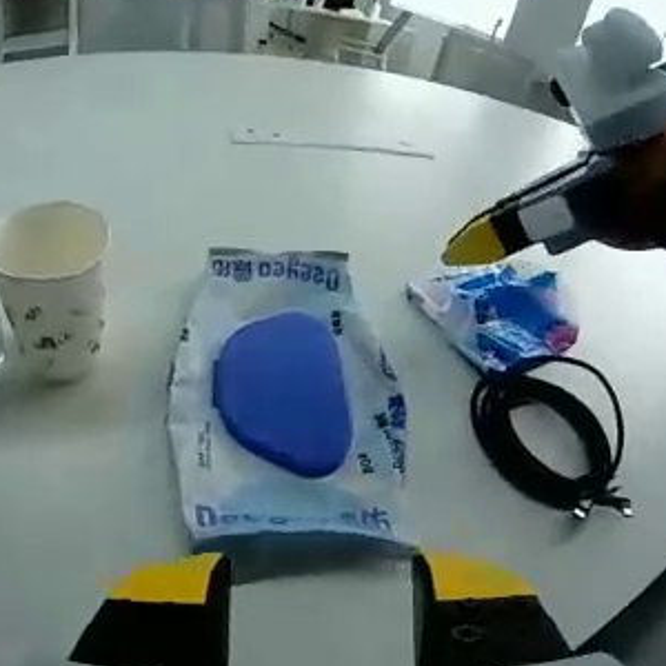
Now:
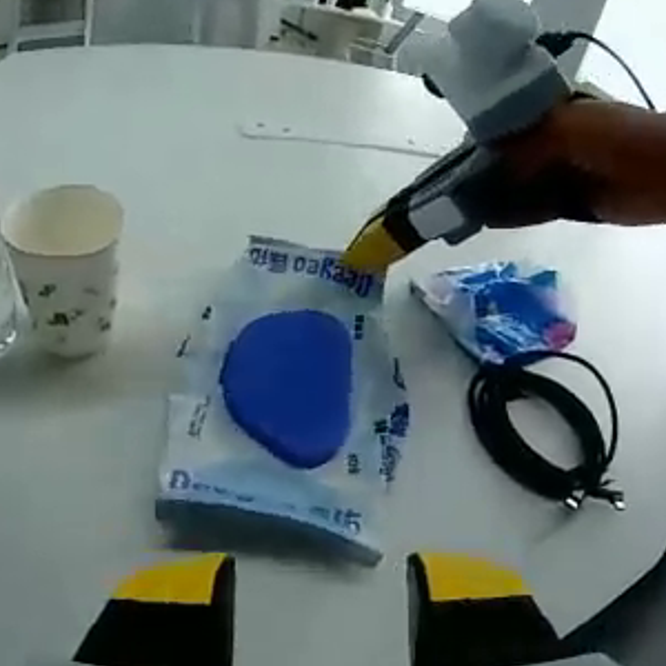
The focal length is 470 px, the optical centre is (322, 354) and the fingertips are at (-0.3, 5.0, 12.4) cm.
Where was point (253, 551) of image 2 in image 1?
[256, 566]
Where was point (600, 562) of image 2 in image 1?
[608, 570]
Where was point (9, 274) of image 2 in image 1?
out of view
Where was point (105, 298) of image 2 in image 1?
[93, 320]
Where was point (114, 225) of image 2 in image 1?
[98, 243]
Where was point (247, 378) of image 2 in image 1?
[242, 390]
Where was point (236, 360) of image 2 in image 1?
[226, 372]
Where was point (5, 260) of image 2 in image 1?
out of view
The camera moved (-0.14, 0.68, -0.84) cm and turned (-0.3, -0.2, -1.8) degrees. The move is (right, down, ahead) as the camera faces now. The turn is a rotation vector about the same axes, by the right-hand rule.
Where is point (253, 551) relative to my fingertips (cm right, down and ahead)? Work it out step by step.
Match in image 1: (256, 566)
Lens distortion: too large to triangulate
Estimated depth ≈ 20.0 cm
Right of the camera ≈ -3.1 cm
Down from the camera ≈ 9.0 cm
Offset = (right, down, depth) - fingertips = (-3.1, 9.0, 20.0) - (-0.3, 5.0, 12.4) = (-2.8, 4.0, 7.6) cm
Is that point where the fingertips would close? no
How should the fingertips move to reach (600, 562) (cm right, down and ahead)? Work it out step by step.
Match in image 1: (608, 570)
Lens distortion: too large to triangulate
Estimated depth ≈ 22.9 cm
Right of the camera ≈ 17.0 cm
Down from the camera ≈ 12.7 cm
Offset = (right, down, depth) - fingertips = (17.0, 12.7, 22.9) - (-0.3, 5.0, 12.4) = (17.3, 7.7, 10.5) cm
Is that point where the fingertips would close? no
